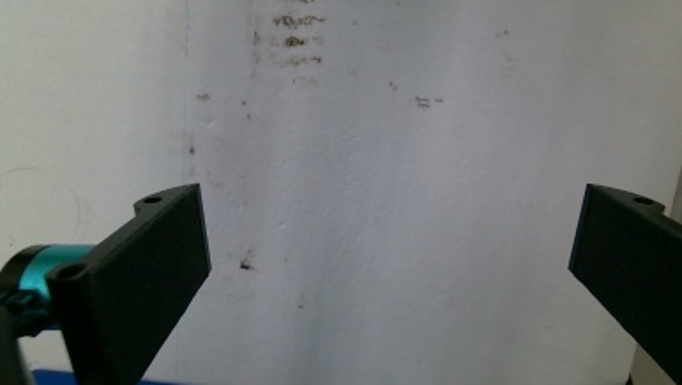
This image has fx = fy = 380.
What's the depth to point (499, 320)? Use metres.

0.240 m

Please tell me the depth of point (569, 59) as seen from the camera. Use metres.

0.213 m

How far does point (536, 378) sit from point (499, 320)? Use metres.

0.050 m

Quick one: depth of point (545, 66)? Use metres.

0.214 m

what is distance of point (536, 378) to the camera
Use metres.

0.247 m

